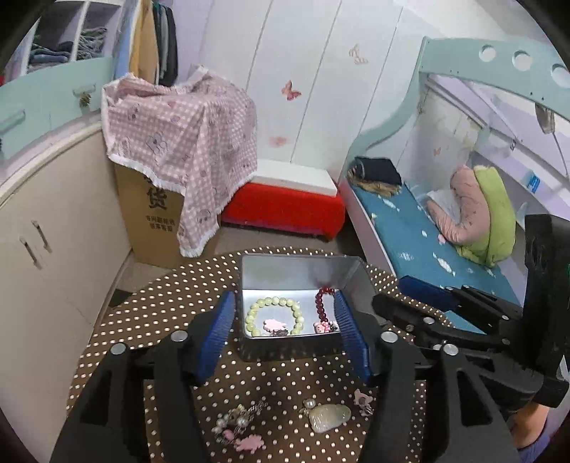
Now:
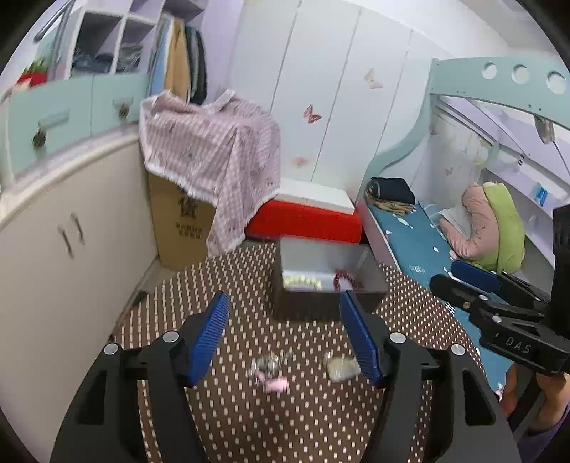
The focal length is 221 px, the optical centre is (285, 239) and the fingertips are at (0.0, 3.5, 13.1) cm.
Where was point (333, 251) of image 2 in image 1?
[316, 262]
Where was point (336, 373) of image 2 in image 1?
[321, 424]
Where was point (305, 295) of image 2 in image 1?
[277, 339]
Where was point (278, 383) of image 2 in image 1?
[251, 442]
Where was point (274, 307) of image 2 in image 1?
[241, 346]
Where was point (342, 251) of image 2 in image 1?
[327, 261]
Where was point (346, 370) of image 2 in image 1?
[332, 418]
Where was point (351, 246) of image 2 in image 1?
[337, 256]
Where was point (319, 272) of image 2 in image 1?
[297, 290]
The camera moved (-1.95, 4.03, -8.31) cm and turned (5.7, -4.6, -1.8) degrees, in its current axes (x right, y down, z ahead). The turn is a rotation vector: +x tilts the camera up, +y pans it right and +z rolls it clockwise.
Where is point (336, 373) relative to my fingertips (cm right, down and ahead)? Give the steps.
Same point in image 1: (321, 424)
Lens distortion: too large to triangulate
Depth ≈ 21.8 cm
Right of the camera ≈ 5.9 cm
Down from the camera ≈ 15.6 cm
Offset = (right, down, depth) − fingertips = (5.9, 15.6, 21.8) − (0.0, 3.5, 13.1) = (5.9, 12.1, 8.7) cm
Between the fingers? no
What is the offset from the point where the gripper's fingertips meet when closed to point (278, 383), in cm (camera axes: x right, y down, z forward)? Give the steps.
Same point in image 1: (251, 442)
Lens distortion: too large to triangulate
Depth ≈ 19.9 cm
Right of the camera ≈ -0.8 cm
Down from the camera ≈ 15.4 cm
Offset = (right, down, depth) − fingertips = (-0.8, 15.4, 19.9) − (0.0, 3.5, 13.1) = (-0.8, 11.9, 6.8) cm
Between the fingers? no
